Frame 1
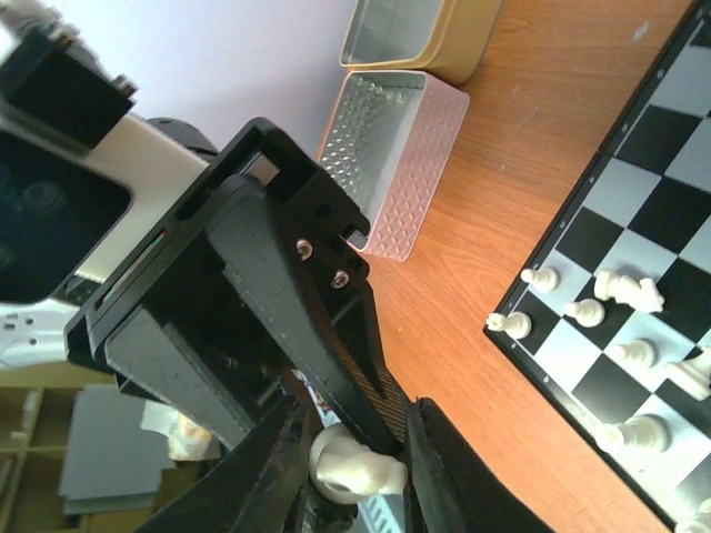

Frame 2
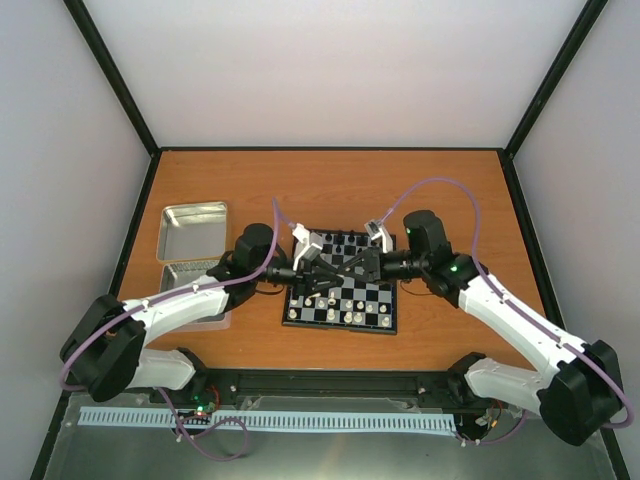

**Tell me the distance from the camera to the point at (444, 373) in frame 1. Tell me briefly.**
36.3 cm.

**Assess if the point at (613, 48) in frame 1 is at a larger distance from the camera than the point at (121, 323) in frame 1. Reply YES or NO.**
YES.

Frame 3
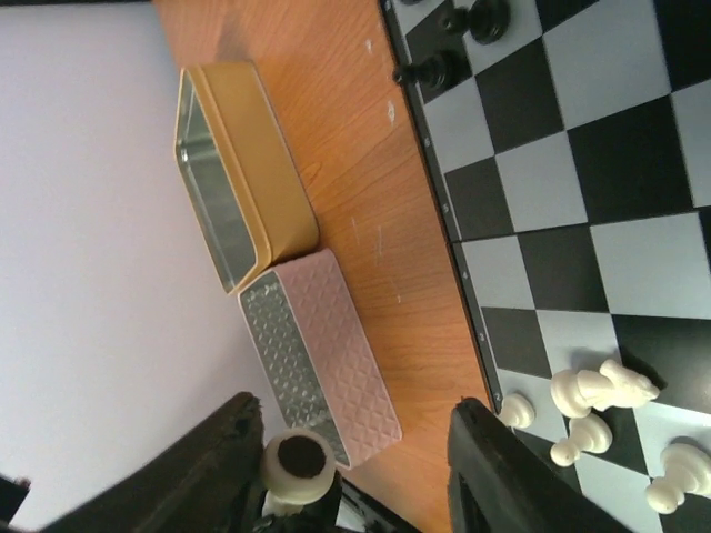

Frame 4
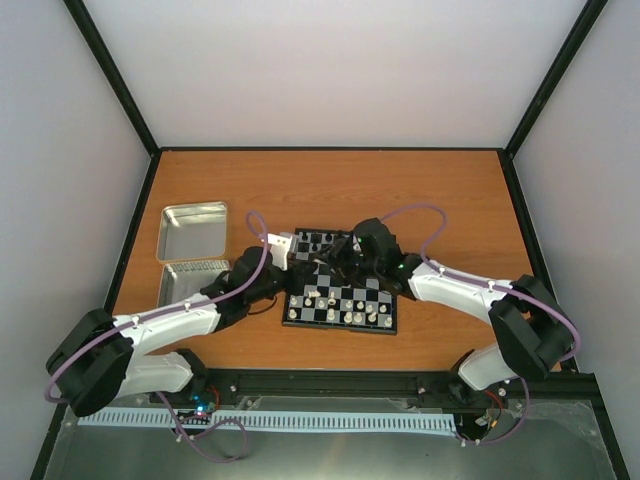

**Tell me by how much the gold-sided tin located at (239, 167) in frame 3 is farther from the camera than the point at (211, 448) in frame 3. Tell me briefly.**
Looks like 28.2 cm.

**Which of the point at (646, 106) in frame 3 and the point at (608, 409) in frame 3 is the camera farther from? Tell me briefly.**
The point at (608, 409) in frame 3 is further away.

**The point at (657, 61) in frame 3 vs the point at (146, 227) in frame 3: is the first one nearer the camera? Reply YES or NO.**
YES.

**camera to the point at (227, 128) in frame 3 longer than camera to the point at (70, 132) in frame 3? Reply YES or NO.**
NO.

